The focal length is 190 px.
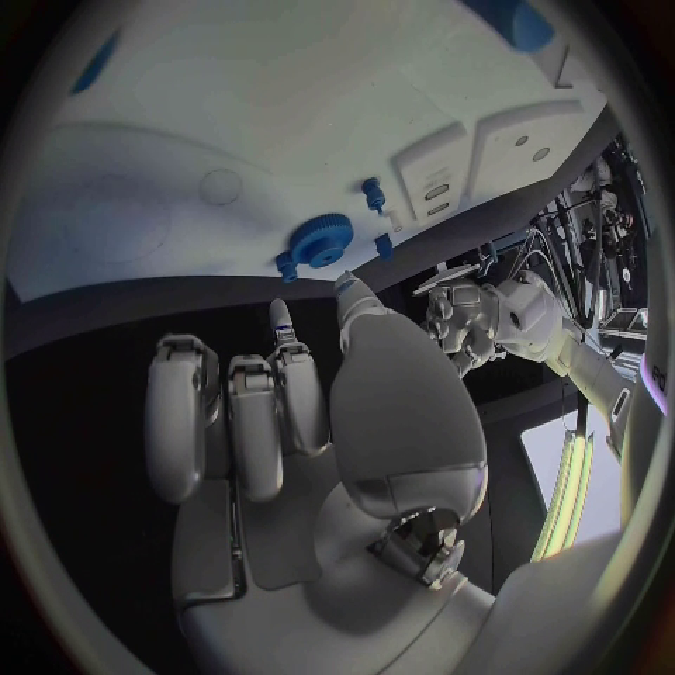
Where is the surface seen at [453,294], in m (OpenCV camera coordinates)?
(0.156, -0.044, 0.214)

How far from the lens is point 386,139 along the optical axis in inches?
3.34

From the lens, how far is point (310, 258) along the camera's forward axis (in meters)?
0.16

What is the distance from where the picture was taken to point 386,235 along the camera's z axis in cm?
21.6

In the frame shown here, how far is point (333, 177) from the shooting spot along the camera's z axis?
106mm

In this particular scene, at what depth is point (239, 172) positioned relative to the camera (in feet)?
0.25

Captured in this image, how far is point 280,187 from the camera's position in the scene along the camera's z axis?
9.8cm

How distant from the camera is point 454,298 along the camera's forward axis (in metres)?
0.21

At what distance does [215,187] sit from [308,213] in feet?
0.24

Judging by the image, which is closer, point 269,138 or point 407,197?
point 269,138

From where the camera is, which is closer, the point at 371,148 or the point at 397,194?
the point at 371,148

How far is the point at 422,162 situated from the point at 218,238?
5.79 inches

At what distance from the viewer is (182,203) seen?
7.3 cm

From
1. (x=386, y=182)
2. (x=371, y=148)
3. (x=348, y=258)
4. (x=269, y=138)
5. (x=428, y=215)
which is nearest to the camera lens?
(x=269, y=138)

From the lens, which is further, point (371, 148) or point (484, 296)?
point (484, 296)

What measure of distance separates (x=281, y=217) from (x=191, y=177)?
7.0 cm

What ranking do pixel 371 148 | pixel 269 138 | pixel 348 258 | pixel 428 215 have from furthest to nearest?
1. pixel 348 258
2. pixel 428 215
3. pixel 371 148
4. pixel 269 138

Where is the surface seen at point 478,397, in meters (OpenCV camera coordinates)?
(2.181, 0.719, 2.279)

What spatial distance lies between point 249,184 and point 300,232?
0.06m

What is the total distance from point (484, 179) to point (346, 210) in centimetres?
14.2

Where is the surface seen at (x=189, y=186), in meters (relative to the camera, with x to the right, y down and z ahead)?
(-0.070, -0.059, 0.067)

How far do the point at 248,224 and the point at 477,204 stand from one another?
27.4 cm

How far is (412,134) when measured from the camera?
0.08 m
